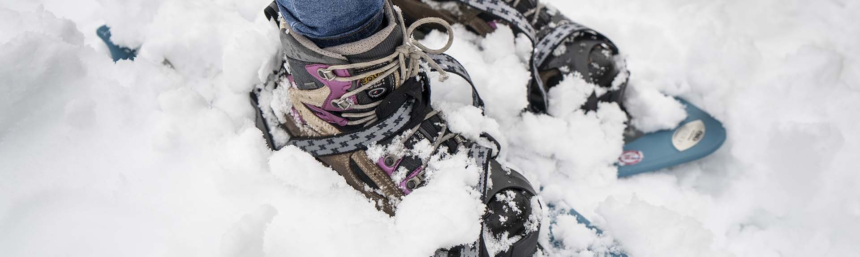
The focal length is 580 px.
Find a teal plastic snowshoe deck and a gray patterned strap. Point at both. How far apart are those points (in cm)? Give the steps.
Teal plastic snowshoe deck: pixel (673, 144), depth: about 78.4 cm
Gray patterned strap: pixel (355, 136), depth: about 54.7 cm
Offset in the image plane: about 39.9 cm
Depth offset = 78.4 - 54.7 = 23.7 cm
Total distance = sqrt(offset in the image plane^2 + depth offset^2) = sqrt(39.9^2 + 23.7^2) = 46.4 cm
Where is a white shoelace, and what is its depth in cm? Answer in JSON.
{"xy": [396, 64], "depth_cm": 52.0}
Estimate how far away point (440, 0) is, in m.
0.753
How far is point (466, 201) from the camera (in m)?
0.513
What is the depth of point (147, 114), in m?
0.640
